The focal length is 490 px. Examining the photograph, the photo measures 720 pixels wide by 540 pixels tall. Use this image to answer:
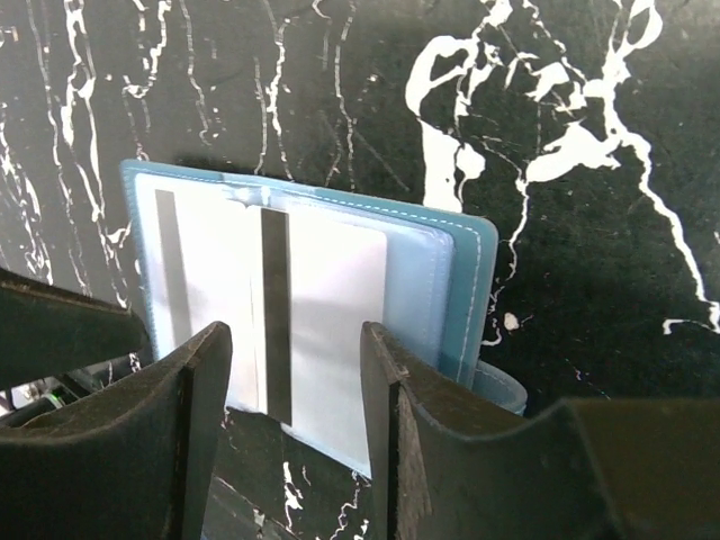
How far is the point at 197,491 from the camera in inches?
4.07

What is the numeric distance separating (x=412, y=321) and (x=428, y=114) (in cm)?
5.7

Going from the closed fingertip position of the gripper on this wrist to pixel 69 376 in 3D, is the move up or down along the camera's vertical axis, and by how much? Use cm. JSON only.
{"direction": "down", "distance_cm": 6.4}

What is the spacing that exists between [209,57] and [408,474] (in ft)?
0.510

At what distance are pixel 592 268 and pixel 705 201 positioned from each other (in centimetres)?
2.5

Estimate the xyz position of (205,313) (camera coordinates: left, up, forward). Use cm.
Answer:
(6.5, -1.8, 19.9)

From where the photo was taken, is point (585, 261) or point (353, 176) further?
point (353, 176)

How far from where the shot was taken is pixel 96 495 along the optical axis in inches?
2.19

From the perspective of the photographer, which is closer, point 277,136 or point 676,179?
point 676,179

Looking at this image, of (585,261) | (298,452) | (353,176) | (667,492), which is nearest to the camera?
(667,492)

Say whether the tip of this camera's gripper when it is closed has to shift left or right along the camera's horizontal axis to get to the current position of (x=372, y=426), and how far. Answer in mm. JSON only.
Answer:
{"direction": "right", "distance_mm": 24}

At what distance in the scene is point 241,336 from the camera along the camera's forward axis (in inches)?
7.45

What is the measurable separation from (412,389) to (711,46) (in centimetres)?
8.3

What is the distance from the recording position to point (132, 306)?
266 mm

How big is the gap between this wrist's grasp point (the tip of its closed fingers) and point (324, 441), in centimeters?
5.8

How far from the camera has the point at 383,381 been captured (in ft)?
0.334

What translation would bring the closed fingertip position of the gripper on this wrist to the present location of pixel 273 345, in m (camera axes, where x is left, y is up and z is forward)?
(0.012, -0.009, 0.032)

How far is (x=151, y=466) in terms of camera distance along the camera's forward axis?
2.91 inches

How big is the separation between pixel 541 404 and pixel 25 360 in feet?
0.535

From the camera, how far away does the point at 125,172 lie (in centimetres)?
21.5

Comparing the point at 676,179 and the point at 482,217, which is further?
the point at 482,217

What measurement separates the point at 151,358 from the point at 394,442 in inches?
8.60

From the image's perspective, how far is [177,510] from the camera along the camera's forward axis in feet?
0.288

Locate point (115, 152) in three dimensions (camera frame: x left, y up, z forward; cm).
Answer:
(11.9, 5.7, 22.7)

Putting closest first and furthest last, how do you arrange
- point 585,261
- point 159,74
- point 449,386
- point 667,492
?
point 667,492 → point 449,386 → point 585,261 → point 159,74

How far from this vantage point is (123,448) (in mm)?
63

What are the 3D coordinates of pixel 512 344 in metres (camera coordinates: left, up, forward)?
(-0.041, -0.020, 0.135)
